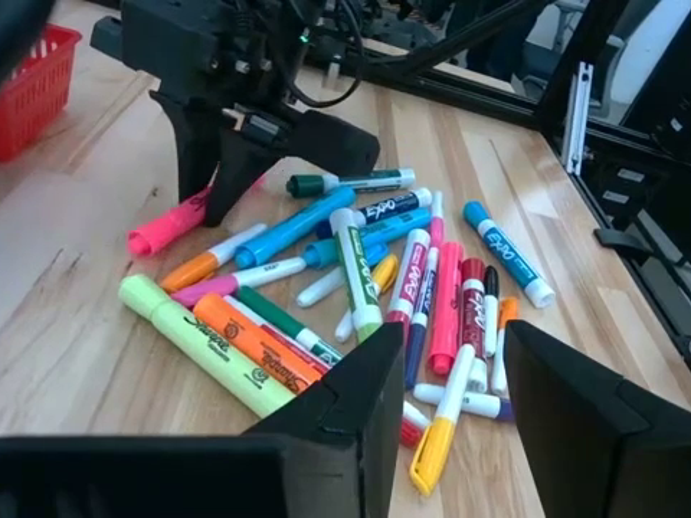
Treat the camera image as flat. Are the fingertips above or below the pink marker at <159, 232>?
below

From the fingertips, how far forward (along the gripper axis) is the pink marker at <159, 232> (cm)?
17.0

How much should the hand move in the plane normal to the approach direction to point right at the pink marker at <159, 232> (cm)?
left by 16.4 / down by 2.2

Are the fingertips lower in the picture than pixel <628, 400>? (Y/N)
N

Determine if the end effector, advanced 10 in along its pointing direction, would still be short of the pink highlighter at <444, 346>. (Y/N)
N

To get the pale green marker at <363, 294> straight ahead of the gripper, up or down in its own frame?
down

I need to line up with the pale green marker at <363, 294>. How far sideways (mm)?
left by 42

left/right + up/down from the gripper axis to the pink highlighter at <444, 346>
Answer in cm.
right by 0.6 / down by 8.9

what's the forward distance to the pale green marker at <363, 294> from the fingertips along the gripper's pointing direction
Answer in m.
0.160

